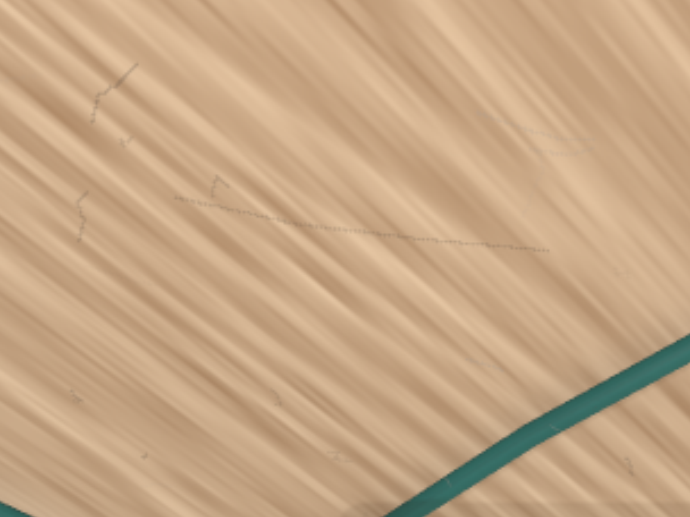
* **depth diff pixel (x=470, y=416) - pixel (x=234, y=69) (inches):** 1.1
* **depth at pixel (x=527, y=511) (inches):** 6.3
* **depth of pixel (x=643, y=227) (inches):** 5.3
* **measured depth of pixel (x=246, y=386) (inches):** 5.8
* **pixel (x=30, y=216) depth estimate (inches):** 5.1
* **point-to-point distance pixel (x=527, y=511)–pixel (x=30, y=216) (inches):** 3.7
